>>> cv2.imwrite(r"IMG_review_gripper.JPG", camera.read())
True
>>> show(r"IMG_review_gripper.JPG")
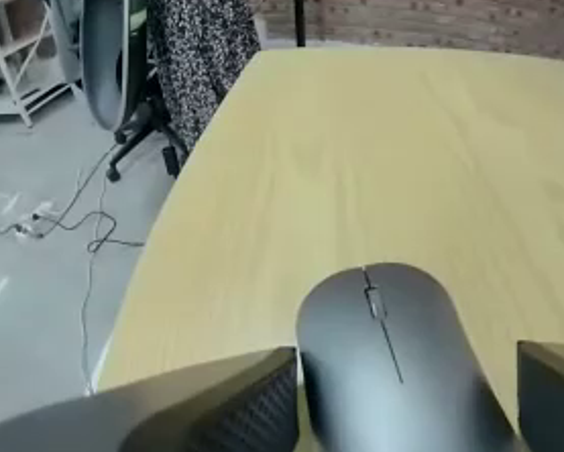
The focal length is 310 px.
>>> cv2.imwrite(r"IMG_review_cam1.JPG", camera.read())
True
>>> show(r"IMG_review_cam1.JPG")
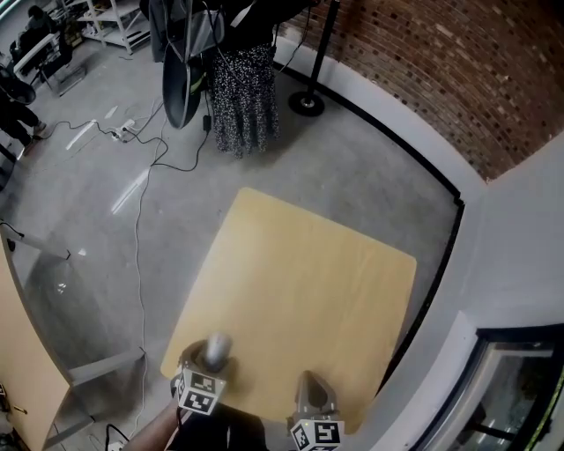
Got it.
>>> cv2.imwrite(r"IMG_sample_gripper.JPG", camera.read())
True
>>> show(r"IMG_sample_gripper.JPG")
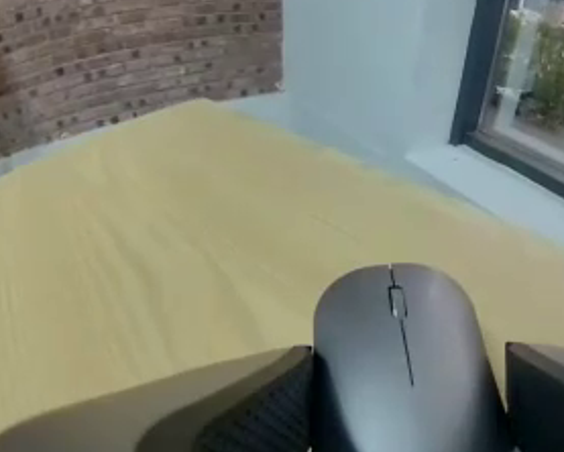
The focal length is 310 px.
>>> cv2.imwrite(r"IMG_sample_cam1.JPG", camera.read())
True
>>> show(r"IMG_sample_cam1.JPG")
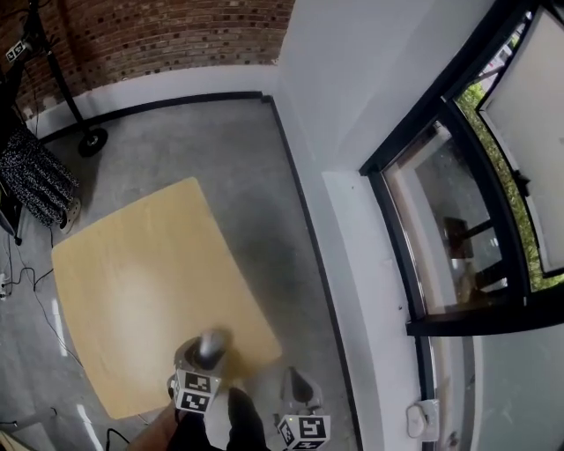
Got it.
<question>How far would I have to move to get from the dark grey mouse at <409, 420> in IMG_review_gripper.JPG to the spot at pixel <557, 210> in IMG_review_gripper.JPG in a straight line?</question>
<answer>170 mm</answer>
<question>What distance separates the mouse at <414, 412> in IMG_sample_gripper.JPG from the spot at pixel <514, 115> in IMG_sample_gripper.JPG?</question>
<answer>1250 mm</answer>
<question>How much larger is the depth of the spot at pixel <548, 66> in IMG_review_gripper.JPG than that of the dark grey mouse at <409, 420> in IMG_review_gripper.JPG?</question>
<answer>249 mm</answer>
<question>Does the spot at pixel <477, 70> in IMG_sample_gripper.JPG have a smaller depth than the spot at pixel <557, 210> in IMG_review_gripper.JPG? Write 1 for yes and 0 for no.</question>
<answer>0</answer>
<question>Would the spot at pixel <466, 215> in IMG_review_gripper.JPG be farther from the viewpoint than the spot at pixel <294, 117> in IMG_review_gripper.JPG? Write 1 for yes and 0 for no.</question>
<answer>0</answer>
